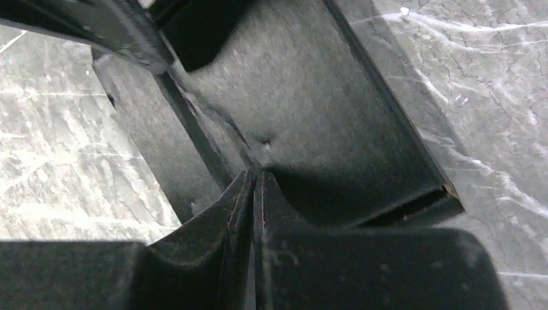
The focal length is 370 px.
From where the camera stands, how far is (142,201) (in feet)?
0.70

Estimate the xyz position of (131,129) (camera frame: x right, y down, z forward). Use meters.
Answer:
(-0.065, -0.012, 0.169)

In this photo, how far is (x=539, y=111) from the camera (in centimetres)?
13.7

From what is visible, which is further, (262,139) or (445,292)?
(262,139)

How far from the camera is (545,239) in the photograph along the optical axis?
14.6cm

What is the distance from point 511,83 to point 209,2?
12.2cm

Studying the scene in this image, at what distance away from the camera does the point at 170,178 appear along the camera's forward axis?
16.7 cm

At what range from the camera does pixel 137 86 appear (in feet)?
0.54

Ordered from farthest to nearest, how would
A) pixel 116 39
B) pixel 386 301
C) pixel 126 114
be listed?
pixel 126 114 > pixel 116 39 > pixel 386 301

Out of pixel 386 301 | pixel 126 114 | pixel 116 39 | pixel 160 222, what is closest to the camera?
pixel 386 301

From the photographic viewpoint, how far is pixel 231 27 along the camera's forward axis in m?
0.15

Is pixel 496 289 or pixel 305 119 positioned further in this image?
pixel 305 119

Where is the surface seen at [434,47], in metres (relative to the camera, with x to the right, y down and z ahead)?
(0.063, -0.043, 0.145)

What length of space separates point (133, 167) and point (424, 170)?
15.6 centimetres

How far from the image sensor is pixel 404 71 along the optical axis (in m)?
0.15

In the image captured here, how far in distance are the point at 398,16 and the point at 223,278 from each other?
0.13m

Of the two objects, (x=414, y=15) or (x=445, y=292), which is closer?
(x=445, y=292)

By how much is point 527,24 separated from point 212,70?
0.12m

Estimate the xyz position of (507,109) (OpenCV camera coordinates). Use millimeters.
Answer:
(89, -17, 141)

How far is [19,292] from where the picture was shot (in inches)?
1.23

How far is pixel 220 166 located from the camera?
6.29 inches

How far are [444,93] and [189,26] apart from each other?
10.8 centimetres

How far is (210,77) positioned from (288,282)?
13.2 cm
